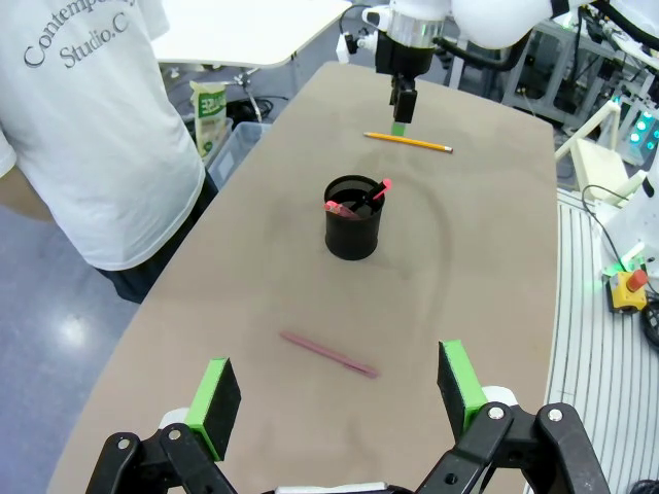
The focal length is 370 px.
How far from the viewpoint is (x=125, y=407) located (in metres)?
0.432

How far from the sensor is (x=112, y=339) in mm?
1441

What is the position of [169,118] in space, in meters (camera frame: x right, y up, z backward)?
(-0.306, 0.257, -0.628)

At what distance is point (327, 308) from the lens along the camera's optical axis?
1.710 ft

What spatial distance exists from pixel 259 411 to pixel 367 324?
0.185m

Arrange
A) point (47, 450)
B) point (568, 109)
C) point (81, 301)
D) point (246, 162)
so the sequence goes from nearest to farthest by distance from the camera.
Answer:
point (246, 162), point (47, 450), point (81, 301), point (568, 109)

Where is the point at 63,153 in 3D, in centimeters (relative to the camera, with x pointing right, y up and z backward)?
(-41.4, 15.6, -45.6)

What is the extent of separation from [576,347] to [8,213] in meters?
2.990

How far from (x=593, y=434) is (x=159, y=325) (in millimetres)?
774

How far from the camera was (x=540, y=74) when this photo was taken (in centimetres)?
214.2

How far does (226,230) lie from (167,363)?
235mm

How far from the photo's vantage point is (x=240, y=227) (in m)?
0.596

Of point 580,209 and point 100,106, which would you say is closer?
point 100,106

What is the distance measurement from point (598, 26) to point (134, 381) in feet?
9.371

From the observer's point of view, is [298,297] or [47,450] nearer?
[298,297]

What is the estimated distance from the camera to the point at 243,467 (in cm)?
40.0

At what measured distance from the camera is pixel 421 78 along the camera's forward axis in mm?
2518

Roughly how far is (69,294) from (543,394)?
1.960 m

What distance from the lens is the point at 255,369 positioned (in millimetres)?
471

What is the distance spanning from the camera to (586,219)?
78.7 cm

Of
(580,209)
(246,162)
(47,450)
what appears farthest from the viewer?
(47,450)

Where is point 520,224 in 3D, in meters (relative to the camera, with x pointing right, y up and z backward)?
(0.334, 0.053, -0.603)

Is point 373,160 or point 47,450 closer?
point 373,160
